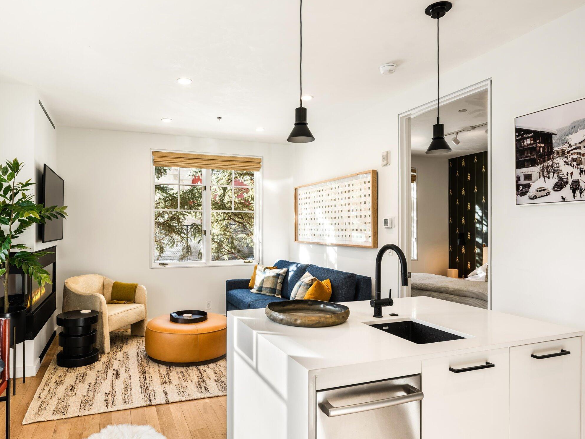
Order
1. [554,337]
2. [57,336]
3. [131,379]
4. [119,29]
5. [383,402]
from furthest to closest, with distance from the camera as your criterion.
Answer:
[57,336]
[131,379]
[119,29]
[554,337]
[383,402]

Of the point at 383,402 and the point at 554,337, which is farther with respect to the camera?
the point at 554,337

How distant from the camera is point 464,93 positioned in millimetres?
3170

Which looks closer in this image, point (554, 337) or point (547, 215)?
point (554, 337)

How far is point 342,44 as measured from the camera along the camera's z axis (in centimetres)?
273

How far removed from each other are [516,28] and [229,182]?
3716mm

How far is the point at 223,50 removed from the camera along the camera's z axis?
273cm

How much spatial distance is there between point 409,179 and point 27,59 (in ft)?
10.6

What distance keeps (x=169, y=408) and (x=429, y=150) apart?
8.15 ft

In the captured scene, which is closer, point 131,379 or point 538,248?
point 538,248

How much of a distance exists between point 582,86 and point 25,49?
3.42 m

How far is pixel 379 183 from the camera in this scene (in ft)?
13.1

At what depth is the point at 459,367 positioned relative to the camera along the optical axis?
1.47 m

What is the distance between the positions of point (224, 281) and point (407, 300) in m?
3.40

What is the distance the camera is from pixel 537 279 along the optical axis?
102 inches

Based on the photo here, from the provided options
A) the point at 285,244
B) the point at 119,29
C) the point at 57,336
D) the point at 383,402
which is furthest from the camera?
the point at 285,244

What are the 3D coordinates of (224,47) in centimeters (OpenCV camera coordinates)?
(-47, -115, 269)

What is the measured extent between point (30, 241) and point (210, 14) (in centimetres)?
242

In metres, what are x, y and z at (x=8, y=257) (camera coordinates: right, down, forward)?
(-2.03, 0.27, 2.66)

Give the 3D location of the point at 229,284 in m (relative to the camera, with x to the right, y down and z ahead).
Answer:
(-0.83, 0.85, 5.15)

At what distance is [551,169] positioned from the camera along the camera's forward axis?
2.50 meters

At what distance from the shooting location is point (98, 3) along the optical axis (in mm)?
2113

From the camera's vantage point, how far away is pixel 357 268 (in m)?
4.32
